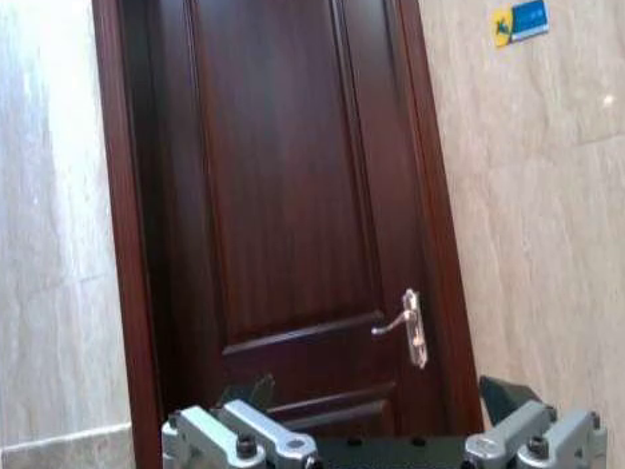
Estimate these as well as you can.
please estimate depth for the spot at (26, 316)
(Unit: feet)
Depth: 4.0 feet.
distance camera the spot at (420, 358)
(Unit: feet)
Its depth is about 3.5 feet.
In this picture, how far from the camera is the spot at (341, 119) in feet?
3.8 feet.
